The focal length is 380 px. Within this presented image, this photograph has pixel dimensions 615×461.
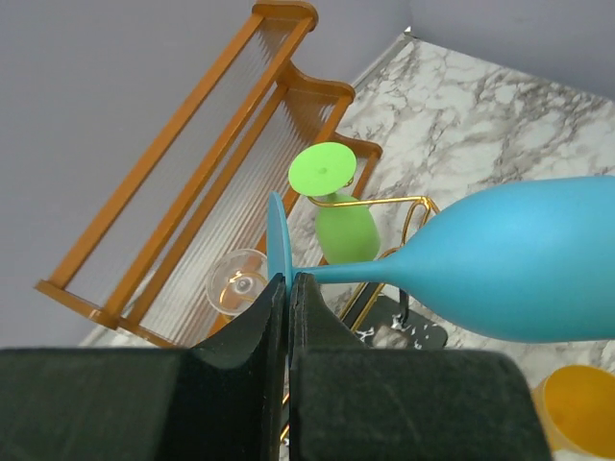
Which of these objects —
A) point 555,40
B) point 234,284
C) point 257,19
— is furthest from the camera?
point 555,40

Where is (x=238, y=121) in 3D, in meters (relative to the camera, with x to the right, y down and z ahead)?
(-0.088, -0.139, 0.458)

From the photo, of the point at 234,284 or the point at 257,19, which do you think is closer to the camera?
the point at 234,284

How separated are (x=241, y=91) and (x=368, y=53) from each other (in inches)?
18.56

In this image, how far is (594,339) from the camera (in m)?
0.169

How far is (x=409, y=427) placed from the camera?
0.096ft

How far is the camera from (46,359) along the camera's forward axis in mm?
33

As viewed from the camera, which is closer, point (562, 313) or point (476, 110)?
point (562, 313)

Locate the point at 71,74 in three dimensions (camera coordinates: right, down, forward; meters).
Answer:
(-0.300, -0.202, 0.466)

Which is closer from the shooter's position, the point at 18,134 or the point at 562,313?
the point at 562,313

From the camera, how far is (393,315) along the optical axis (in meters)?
0.580

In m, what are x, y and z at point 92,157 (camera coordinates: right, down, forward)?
(-0.314, -0.113, 0.537)

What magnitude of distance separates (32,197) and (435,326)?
0.597m

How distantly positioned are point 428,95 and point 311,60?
26.1 cm

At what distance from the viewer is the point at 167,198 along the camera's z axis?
17.33 inches

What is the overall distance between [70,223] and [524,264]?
61.0 centimetres

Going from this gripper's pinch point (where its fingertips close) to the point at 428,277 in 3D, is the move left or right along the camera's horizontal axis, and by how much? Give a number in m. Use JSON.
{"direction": "right", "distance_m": 0.058}

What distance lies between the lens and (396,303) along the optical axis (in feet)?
1.934

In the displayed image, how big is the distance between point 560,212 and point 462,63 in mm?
809

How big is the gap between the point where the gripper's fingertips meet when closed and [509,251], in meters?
0.089

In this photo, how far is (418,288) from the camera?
0.553 feet

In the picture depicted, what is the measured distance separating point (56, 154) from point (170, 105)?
0.177m

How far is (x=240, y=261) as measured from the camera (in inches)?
15.00

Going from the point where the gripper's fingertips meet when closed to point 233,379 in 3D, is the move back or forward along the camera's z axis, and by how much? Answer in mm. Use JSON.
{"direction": "back", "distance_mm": 105}

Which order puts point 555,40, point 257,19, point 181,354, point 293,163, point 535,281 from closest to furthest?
point 181,354, point 535,281, point 293,163, point 257,19, point 555,40

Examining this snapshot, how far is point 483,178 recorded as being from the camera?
2.243ft

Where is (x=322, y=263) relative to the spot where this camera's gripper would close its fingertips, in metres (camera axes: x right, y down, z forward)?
(0.026, 0.029, 0.494)
